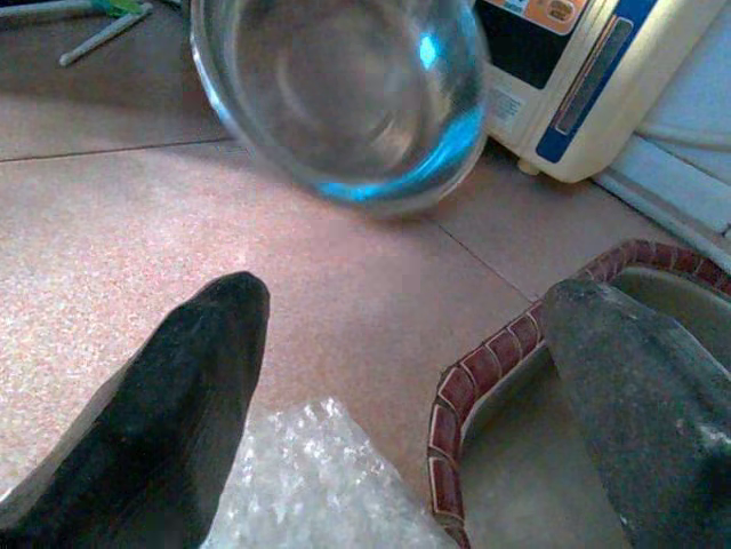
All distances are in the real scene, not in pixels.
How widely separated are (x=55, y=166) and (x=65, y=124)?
4.1 centimetres

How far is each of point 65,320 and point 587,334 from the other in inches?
6.38

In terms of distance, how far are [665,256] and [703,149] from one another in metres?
0.119

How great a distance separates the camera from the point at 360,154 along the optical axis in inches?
10.65

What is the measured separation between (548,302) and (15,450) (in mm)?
144

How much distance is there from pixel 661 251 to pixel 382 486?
30.7 cm

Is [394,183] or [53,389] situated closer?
[53,389]

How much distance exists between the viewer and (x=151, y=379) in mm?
61

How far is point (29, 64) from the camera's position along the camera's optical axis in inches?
10.68

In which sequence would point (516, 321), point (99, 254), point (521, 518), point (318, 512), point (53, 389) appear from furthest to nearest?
1. point (521, 518)
2. point (516, 321)
3. point (99, 254)
4. point (53, 389)
5. point (318, 512)

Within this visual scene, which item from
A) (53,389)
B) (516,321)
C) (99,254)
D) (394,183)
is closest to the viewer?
(53,389)

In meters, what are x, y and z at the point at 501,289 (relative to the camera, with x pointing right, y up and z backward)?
(0.071, -0.012, -0.237)

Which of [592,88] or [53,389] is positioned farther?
[592,88]

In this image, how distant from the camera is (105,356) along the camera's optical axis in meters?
0.151

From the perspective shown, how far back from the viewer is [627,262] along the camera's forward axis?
12.21 inches

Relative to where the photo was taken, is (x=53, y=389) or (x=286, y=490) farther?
(x=53, y=389)

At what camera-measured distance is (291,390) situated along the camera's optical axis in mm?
160

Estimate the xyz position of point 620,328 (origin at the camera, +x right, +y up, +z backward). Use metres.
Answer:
(0.042, -0.010, -0.075)

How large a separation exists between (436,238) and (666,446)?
0.196 m

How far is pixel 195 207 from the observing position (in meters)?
0.218

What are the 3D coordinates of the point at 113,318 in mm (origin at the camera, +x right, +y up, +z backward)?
(-90, -19, -162)

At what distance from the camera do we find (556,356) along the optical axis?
0.094 metres

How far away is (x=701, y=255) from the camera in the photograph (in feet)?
1.095
